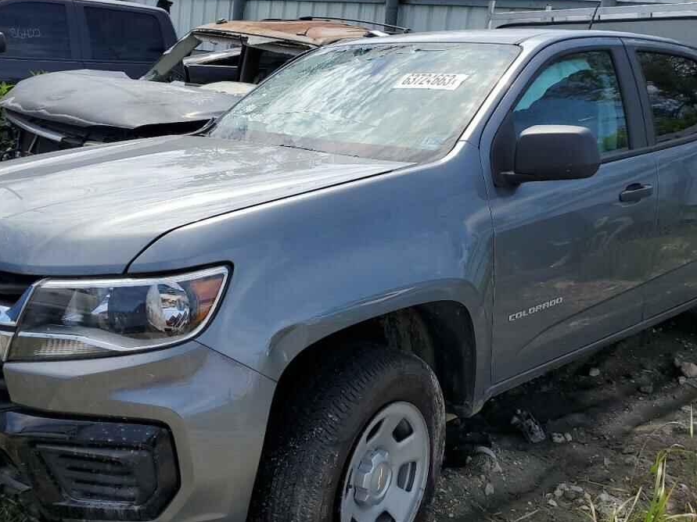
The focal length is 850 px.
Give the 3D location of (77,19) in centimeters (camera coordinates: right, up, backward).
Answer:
(-238, 213, -757)

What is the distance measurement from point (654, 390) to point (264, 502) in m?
2.89

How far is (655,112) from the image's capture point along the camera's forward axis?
381cm

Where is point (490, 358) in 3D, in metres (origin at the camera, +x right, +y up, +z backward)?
(0.50, -0.34, -2.94)

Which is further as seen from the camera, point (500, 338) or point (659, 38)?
point (659, 38)

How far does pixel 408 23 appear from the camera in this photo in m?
11.1

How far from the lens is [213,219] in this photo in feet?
7.31

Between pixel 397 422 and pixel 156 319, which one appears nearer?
pixel 156 319

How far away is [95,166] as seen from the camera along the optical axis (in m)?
2.93

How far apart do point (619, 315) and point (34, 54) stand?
18.5 feet

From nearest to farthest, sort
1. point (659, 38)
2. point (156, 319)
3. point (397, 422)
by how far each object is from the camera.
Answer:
point (156, 319) → point (397, 422) → point (659, 38)

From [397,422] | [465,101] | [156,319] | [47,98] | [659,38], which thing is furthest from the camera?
[47,98]

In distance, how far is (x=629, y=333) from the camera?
3.77 meters

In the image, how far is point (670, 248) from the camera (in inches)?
150

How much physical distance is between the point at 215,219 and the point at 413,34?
198 cm

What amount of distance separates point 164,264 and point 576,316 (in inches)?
72.4

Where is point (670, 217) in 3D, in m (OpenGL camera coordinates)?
(1.45, 0.19, -3.76)

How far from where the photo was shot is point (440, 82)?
3.22 metres

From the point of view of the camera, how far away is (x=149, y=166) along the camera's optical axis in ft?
9.50

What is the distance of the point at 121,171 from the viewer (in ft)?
9.27

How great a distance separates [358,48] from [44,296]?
2.12 metres

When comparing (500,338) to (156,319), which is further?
(500,338)

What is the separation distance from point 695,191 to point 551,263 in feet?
4.13
